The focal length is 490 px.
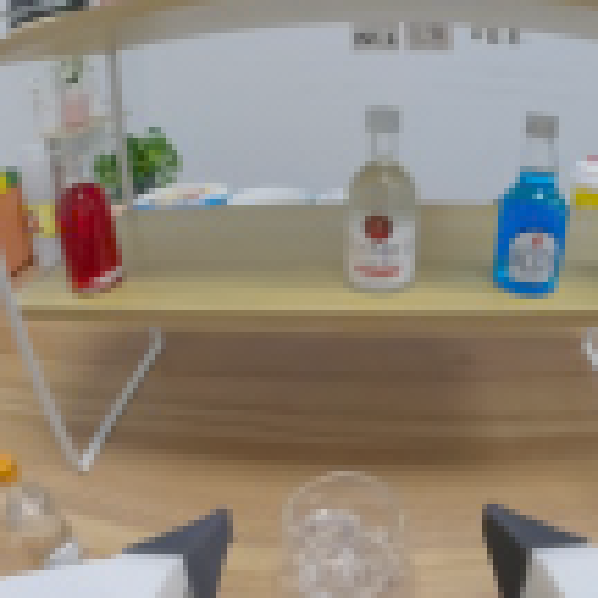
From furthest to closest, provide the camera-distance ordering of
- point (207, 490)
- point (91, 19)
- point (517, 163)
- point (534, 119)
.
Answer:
1. point (517, 163)
2. point (207, 490)
3. point (534, 119)
4. point (91, 19)

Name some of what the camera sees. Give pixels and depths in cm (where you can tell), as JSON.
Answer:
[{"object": "clear red-labelled bottle", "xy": [379, 207]}, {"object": "blue-liquid bottle", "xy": [528, 229], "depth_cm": 23.4}, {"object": "two-tier shelf", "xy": [346, 296], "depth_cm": 26.6}]

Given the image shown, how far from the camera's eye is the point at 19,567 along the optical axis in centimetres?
26.8

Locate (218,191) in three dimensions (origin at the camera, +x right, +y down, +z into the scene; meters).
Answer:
(-0.121, -0.160, 0.703)

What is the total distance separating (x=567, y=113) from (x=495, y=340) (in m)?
1.798

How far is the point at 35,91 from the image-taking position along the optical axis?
1.215 metres

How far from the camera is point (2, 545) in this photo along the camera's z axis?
0.284 m

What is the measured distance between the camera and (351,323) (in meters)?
0.256

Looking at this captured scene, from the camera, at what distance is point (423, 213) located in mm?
389

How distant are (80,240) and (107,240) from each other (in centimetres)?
1.9

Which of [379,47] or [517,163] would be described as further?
[517,163]

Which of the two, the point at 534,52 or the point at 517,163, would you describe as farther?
the point at 517,163

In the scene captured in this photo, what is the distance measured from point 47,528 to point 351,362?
327 millimetres

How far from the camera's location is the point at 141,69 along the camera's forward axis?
1897mm

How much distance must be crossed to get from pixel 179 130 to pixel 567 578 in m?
2.233

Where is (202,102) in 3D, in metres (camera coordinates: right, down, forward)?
(-0.442, -0.862, 1.991)

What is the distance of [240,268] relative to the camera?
31.2cm

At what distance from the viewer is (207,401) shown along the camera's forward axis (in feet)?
1.457
